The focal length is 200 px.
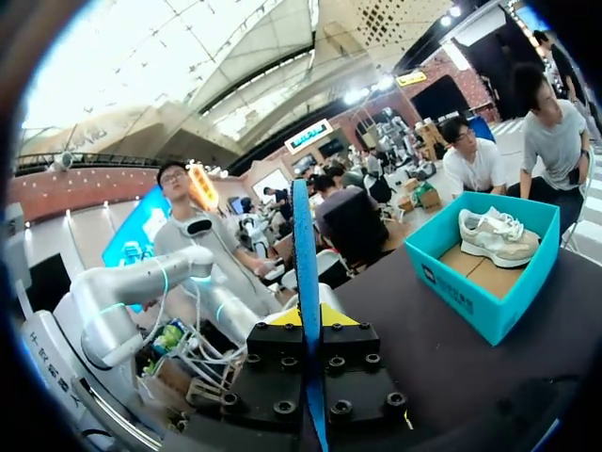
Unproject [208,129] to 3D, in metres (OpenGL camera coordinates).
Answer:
(-3.280, 3.166, -4.914)

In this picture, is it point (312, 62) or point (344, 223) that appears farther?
point (312, 62)

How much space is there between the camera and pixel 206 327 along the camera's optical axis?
2153 millimetres

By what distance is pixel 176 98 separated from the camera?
3.15 metres

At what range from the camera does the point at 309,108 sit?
251.68 inches

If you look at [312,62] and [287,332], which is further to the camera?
[312,62]

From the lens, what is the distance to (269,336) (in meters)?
0.08

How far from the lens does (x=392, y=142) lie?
4.10 metres

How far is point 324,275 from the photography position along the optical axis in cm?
133.6

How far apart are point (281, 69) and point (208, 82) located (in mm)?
2228

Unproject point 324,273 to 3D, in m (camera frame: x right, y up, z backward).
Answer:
(0.074, -0.286, -1.335)

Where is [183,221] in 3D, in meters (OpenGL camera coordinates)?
(-0.671, 0.051, -0.862)

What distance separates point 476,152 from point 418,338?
4.094 feet

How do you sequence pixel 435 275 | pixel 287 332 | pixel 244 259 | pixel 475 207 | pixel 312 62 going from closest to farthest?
pixel 287 332 < pixel 435 275 < pixel 475 207 < pixel 244 259 < pixel 312 62

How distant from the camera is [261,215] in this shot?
3.02 metres

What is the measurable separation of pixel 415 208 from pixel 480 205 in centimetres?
259.3

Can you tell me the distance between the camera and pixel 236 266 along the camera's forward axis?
1.01m

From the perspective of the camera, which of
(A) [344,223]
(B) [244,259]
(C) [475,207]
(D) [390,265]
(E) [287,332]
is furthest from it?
(A) [344,223]

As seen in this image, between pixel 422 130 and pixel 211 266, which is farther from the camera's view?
pixel 422 130

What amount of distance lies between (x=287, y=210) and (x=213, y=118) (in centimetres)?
400.7

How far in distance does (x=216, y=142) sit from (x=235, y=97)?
5.341 ft

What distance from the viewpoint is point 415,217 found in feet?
8.48

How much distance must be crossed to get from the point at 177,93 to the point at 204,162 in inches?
116.87
